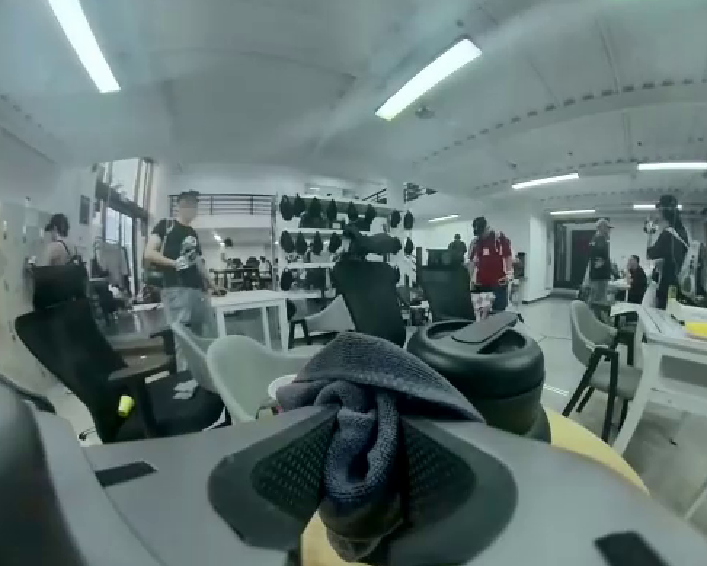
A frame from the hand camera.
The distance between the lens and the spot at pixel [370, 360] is 0.1 m.
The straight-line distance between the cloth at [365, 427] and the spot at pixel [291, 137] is 3.7 m.
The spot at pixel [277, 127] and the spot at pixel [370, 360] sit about 3.5 m from each other.
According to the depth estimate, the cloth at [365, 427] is 0.1 m from the camera.
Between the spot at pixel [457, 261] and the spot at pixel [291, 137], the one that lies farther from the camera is the spot at pixel [291, 137].
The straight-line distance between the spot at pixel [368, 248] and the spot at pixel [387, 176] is 3.2 m.
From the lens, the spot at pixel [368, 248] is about 1.1 m away.
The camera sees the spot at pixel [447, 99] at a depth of 2.0 m.
